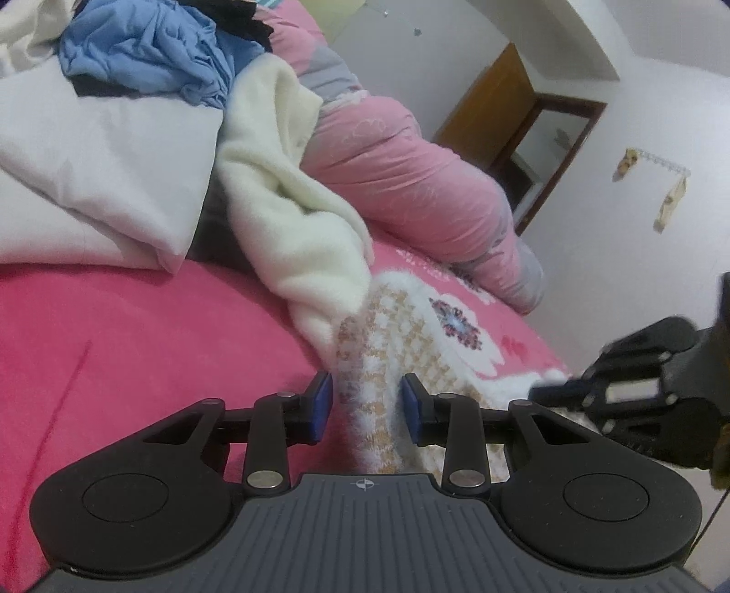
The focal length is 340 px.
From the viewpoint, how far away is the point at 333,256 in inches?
11.29

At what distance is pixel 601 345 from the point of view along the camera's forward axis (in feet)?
4.618

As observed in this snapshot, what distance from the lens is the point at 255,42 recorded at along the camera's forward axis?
1.022 feet

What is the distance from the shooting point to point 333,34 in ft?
5.142

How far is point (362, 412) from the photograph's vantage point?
0.430 feet

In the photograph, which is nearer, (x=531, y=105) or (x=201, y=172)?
(x=201, y=172)

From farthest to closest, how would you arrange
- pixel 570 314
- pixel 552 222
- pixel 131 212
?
pixel 552 222, pixel 570 314, pixel 131 212

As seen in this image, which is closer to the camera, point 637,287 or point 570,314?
point 637,287

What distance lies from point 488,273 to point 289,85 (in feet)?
2.588

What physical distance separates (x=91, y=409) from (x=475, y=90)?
8.413ft

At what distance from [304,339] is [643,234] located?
6.187ft

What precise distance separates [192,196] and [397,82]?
242.1 centimetres

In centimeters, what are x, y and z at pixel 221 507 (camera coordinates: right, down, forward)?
(-2.6, 3.8, 5.0)

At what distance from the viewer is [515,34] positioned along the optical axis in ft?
6.321

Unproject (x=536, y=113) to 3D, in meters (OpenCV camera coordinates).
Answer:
(1.470, -1.610, 2.371)

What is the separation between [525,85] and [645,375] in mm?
2844

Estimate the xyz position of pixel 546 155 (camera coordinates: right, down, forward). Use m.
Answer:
(1.506, -1.215, 2.399)

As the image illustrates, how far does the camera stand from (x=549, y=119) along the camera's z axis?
2.368 metres

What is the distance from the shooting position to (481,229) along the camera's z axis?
0.782 meters

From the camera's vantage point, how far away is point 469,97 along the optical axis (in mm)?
2006

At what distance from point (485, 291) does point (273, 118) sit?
85.3 centimetres

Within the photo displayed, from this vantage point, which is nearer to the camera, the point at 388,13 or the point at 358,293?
the point at 358,293

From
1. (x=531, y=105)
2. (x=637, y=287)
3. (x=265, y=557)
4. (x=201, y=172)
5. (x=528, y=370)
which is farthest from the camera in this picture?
(x=531, y=105)
